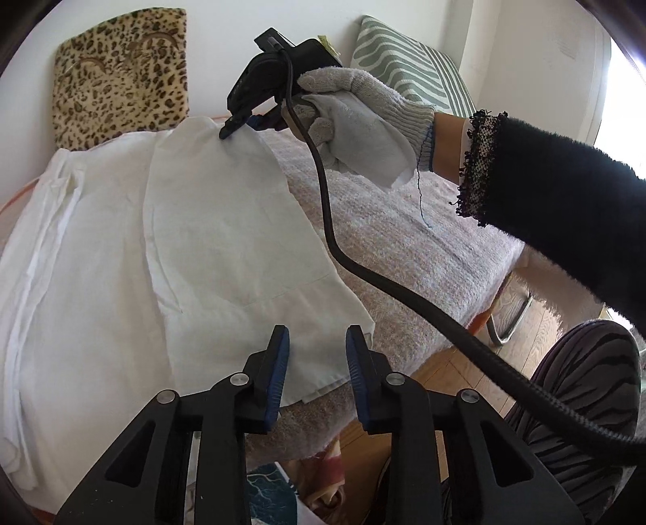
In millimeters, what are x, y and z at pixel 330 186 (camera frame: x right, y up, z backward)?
(15, 102, -298)

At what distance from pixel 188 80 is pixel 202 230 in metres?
0.574

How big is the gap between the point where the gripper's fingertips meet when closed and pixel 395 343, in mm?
66

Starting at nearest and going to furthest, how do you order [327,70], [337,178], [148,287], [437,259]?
[148,287], [327,70], [437,259], [337,178]

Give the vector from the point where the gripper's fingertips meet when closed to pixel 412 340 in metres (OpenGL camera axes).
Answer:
(0.069, -0.018, -0.037)

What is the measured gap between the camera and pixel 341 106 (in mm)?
186

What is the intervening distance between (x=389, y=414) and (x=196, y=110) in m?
0.738

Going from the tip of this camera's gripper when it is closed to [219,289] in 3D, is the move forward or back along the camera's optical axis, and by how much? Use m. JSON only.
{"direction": "forward", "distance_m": 0.024}

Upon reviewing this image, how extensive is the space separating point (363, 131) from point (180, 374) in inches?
8.78

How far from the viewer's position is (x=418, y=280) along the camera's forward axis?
21.3 cm

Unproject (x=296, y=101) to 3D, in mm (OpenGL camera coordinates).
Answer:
(-22, 167, -209)

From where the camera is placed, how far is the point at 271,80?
0.194 m

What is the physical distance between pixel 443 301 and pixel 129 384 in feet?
0.819

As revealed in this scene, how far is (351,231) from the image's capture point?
0.242m

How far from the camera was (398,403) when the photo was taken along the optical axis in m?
0.066

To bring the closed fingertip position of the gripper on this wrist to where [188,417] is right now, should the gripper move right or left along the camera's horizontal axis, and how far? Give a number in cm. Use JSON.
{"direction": "left", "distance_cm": 4.0}

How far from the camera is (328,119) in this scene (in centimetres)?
19.8

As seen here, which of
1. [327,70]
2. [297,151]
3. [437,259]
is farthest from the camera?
[297,151]

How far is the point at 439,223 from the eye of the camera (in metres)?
0.290

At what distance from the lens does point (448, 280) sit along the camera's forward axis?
8.73 inches

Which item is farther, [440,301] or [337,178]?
[337,178]

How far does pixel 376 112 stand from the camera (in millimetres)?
186

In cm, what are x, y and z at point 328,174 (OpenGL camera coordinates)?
(1.3, 12.7, -31.8)

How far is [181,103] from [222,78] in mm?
163

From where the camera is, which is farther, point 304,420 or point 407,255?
point 407,255

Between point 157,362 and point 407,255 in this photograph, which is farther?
point 407,255

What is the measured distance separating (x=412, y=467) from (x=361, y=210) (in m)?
0.257
